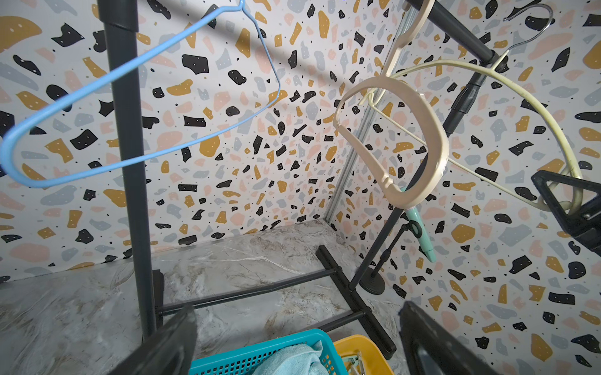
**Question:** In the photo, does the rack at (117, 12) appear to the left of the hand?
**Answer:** yes

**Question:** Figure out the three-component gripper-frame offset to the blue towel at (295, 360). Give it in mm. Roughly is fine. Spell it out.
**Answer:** three millimetres to the left; three hundred sixty-eight millimetres down; one hundred sixty-nine millimetres forward

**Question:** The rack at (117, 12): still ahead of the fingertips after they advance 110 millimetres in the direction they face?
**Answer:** yes

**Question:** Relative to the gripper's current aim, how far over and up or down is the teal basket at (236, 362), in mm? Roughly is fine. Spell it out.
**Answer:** one hundred fifteen millimetres to the left; three hundred sixty-two millimetres down

